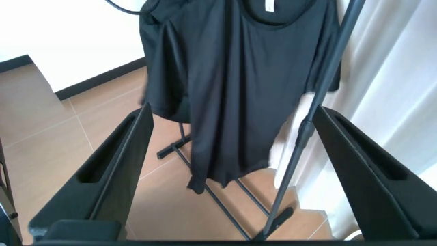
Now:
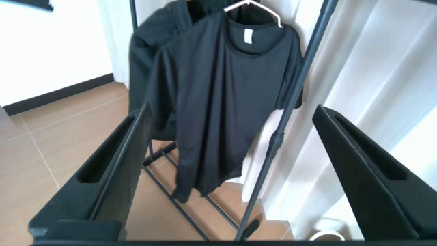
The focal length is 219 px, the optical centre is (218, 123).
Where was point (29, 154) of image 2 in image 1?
[77, 135]
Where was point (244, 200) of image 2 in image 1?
[276, 187]
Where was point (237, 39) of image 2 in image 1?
[256, 6]
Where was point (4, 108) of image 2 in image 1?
[55, 94]
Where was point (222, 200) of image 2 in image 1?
[255, 185]
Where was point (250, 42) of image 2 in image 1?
[272, 10]
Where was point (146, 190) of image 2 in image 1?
[178, 171]
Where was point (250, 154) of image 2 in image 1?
[282, 139]
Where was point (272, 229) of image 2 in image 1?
[307, 218]
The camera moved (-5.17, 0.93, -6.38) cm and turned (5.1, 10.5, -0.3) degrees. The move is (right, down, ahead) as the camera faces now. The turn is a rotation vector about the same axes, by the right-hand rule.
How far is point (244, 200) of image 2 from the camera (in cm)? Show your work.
In image 1: (276, 187)
Lens distortion: small
Corrected for the turn = (276, 187) rotated by (-5.1, -10.5, 0.3) degrees = (235, 207)
Shift in x = 235 - 244 = -9 px, too small to triangulate
Estimated depth ≈ 130.6 cm
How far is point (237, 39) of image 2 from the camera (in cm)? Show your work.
In image 1: (256, 6)
Lens distortion: small
Corrected for the turn = (256, 6) rotated by (-5.1, -10.5, 0.3) degrees = (215, 32)
Shift in x = 215 - 237 = -22 px
Pixels from centre = 215 - 218 = -3 px
Depth = (focal length · move right - pixels from centre · move ahead) / shift = (219 · (-5.17) - (-3) · (-6.38)) / (-22) = (-1132.23 - 19.14) / (-22) = -1151.37 / (-22) = 52.3 cm
